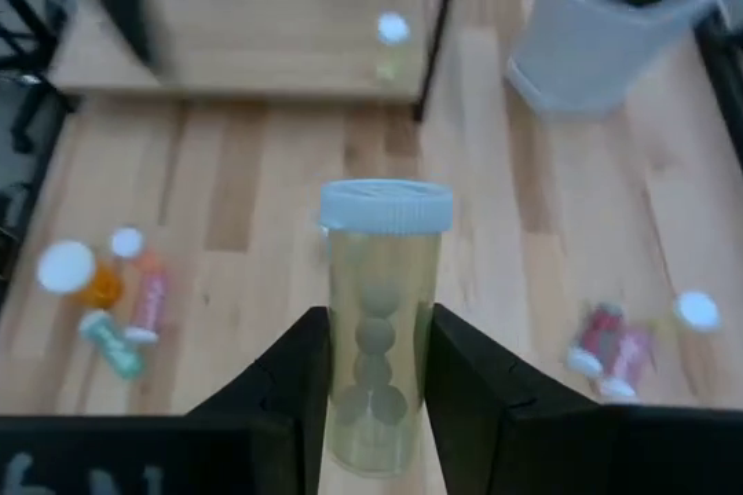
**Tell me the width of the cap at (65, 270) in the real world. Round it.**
5cm

